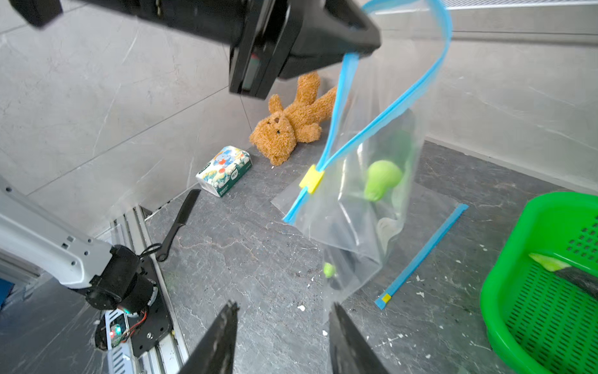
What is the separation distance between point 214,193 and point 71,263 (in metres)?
0.326

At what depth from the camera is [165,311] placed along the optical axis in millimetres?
406

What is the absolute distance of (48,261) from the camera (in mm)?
279

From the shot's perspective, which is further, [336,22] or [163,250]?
[163,250]

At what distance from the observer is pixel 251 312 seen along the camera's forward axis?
38.5 cm

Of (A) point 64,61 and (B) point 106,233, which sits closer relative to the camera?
(A) point 64,61

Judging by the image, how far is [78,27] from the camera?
0.425 m

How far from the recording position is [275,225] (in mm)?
502

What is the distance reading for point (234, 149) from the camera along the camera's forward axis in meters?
0.639

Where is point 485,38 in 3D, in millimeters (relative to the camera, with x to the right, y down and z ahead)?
(356, -265, 445)

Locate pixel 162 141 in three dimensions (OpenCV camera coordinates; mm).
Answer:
(-404, -124, 615)

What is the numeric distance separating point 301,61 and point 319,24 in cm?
2.3

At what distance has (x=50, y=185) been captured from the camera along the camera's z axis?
486 millimetres

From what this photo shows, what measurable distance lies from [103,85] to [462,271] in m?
0.823

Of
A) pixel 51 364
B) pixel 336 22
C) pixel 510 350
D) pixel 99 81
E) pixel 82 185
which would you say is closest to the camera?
pixel 336 22

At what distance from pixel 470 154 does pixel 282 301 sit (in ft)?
1.755

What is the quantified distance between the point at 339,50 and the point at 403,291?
1.207 feet

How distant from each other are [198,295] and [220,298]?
1.98 inches

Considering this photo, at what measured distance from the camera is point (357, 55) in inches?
5.83

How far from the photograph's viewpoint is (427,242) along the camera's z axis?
41.9cm

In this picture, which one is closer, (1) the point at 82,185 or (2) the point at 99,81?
(2) the point at 99,81

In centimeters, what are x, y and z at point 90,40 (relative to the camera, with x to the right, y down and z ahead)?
(-45.3, -29.6, 44.3)

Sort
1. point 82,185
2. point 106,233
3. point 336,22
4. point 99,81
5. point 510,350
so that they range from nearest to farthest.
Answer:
1. point 336,22
2. point 510,350
3. point 99,81
4. point 82,185
5. point 106,233
